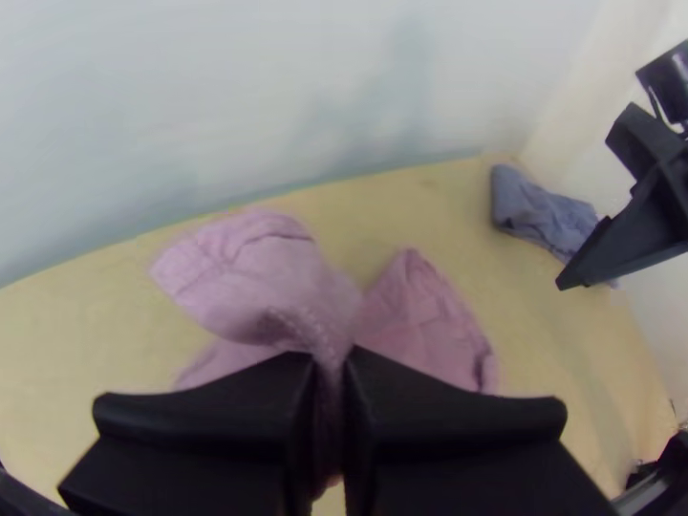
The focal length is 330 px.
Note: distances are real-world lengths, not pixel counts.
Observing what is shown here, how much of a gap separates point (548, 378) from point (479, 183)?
347 millimetres

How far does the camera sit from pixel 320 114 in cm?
40.0

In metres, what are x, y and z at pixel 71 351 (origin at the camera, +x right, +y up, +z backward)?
(-0.284, -0.097, -0.247)

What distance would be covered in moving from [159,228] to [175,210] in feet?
0.114

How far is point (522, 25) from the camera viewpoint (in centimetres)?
41.4

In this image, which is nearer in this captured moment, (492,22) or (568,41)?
(492,22)

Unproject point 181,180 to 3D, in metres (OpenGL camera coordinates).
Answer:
(-0.196, 0.095, -0.357)

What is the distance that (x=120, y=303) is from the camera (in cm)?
29.3

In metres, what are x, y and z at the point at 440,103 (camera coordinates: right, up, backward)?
(0.169, 0.264, -0.506)

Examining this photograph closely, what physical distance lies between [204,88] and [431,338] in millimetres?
353

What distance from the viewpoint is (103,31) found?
0.566 feet

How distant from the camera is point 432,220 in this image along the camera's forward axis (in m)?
0.460

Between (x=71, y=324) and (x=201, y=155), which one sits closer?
(x=71, y=324)

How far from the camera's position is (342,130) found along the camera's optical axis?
1.458 feet

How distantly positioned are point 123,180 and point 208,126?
116 mm

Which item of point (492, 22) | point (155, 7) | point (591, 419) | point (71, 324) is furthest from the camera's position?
point (492, 22)

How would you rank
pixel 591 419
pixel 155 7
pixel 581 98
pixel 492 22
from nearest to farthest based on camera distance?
1. pixel 155 7
2. pixel 591 419
3. pixel 492 22
4. pixel 581 98

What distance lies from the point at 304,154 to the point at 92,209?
0.290 metres

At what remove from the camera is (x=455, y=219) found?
474 millimetres

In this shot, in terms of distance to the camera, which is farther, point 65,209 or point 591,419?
point 591,419

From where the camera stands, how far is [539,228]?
0.472 m

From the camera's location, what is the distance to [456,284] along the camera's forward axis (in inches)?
16.02

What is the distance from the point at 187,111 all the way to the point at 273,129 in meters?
0.114
